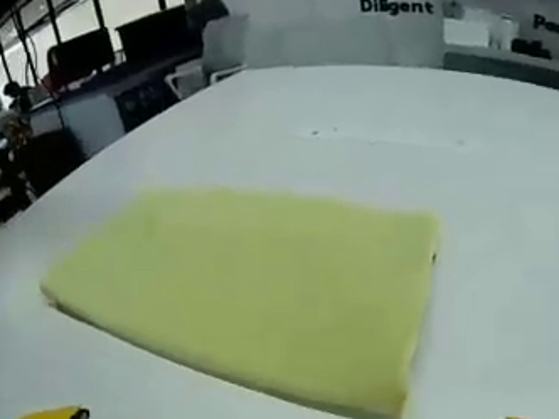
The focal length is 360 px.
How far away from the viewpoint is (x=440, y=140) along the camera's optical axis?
1.647 feet

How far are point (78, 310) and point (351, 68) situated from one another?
38.49 inches

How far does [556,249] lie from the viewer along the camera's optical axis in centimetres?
27.3

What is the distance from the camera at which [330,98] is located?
0.744 m

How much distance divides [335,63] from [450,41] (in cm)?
101.6

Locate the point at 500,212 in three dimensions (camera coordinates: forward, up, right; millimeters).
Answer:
(333, 4, 240)

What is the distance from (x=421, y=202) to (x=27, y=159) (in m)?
2.860

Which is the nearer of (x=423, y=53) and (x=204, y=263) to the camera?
(x=204, y=263)

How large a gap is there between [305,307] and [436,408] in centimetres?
12.7

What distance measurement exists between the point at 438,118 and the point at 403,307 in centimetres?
45.3

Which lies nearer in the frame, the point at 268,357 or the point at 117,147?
the point at 268,357

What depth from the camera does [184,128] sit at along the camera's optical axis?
0.721 metres

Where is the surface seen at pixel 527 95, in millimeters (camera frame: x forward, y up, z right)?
(711, 317, 622)

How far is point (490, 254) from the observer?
28.4 centimetres

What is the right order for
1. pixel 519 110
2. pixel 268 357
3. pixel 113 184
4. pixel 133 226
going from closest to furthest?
pixel 268 357, pixel 133 226, pixel 113 184, pixel 519 110

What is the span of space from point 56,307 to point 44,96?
3.315m

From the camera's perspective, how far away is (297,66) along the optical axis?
120.2 cm

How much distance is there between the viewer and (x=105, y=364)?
0.807 ft

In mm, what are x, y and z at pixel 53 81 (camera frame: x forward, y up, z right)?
(2460, 1166, -1918)

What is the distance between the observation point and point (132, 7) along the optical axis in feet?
10.880

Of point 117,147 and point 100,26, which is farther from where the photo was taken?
point 100,26

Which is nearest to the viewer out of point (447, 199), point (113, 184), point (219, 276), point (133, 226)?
point (219, 276)

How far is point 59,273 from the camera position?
33.3 centimetres
